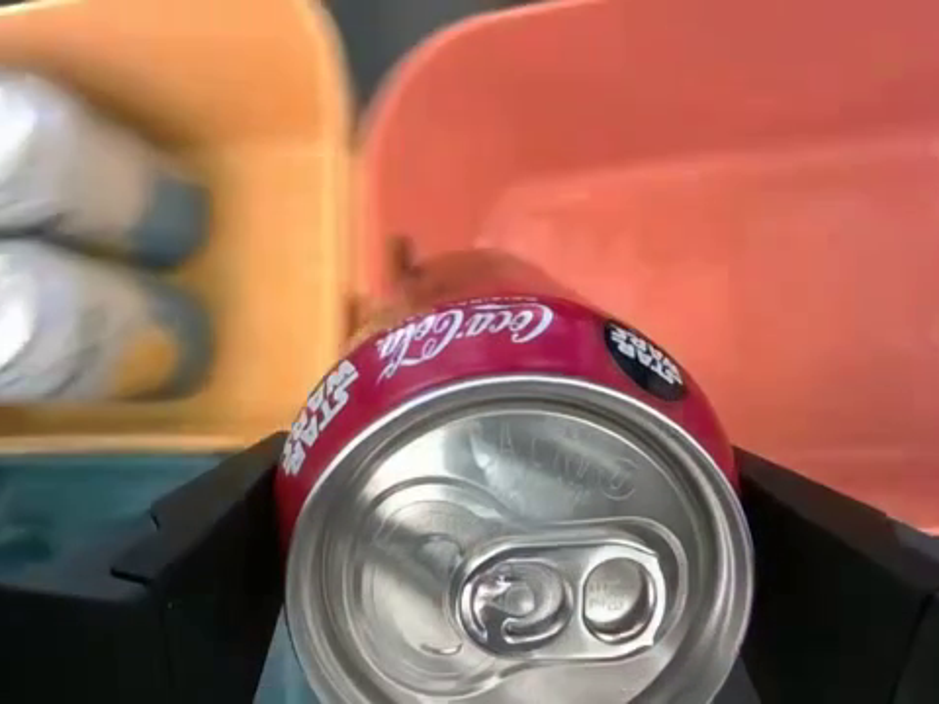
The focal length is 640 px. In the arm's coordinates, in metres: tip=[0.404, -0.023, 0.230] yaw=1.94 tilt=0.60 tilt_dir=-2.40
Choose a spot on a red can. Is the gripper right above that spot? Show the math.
Red can: pixel (511, 511)
Spot straight below the gripper: (496, 468)
Error right in the picture ≈ 0.006 m
Error up in the picture ≈ -0.007 m
Picture right, in the arm's axes = (cos(yaw), sin(yaw)) = (cos(1.94), sin(1.94)) = (-0.361, 0.933)
Picture up, in the arm's axes = (-sin(yaw), cos(yaw)) = (-0.933, -0.361)
Move = error right · picture right + error up · picture up = 0.006 · (-0.361, 0.933) + (-0.007) · (-0.933, -0.361) = (0.004, 0.008) m
New position = tip + move = (0.404, -0.023) + (0.004, 0.008) = (0.408, -0.015) m
Distance to move = √(0.004² + 0.008²) = 0.009 m
Lined up (within 0.02 m)? 0.009 < 0.02, so yes
